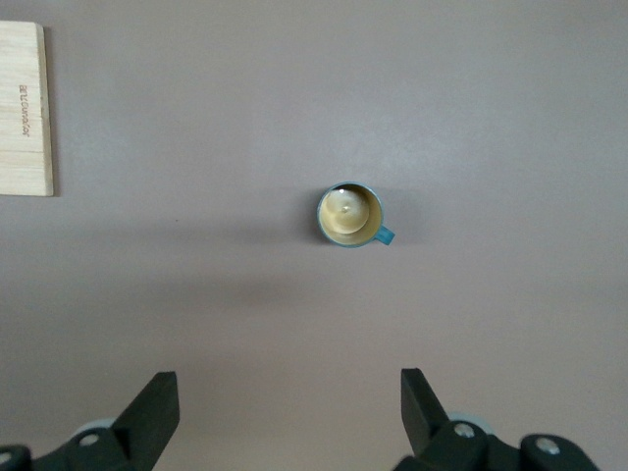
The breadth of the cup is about 3.8 inches.
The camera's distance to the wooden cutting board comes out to 21.3 inches.
